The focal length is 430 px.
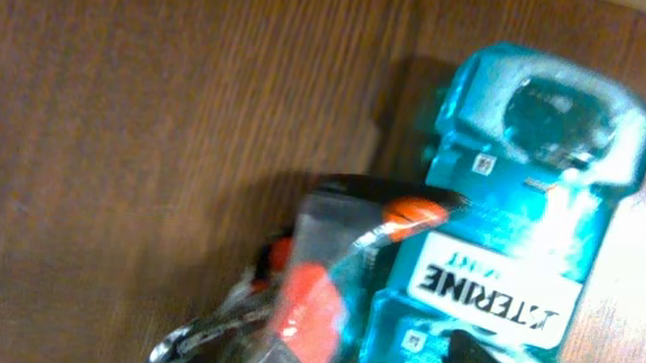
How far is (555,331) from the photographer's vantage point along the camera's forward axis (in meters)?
0.14

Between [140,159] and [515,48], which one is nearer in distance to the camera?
[515,48]

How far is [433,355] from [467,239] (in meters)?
0.04

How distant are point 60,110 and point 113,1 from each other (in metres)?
0.05

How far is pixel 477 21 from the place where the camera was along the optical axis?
7.08 inches

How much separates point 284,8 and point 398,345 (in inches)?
5.54

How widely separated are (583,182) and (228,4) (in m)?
0.15

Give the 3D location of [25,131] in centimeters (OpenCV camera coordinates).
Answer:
(-12.2, -2.1, 18.0)

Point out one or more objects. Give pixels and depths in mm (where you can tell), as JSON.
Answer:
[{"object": "blue mouthwash bottle", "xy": [518, 210], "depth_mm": 140}, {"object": "clear-and-red packet", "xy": [314, 303]}]

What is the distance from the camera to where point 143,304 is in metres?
0.18

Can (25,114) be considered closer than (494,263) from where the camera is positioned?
No

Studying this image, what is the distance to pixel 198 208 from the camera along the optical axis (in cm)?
17.8

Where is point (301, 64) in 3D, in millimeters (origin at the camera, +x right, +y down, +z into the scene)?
(-9, -49, 180)

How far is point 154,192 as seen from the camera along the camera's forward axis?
0.18 metres

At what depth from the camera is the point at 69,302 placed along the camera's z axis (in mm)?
177

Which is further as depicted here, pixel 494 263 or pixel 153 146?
pixel 153 146

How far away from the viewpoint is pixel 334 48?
0.18 metres

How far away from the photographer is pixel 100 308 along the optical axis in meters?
0.18
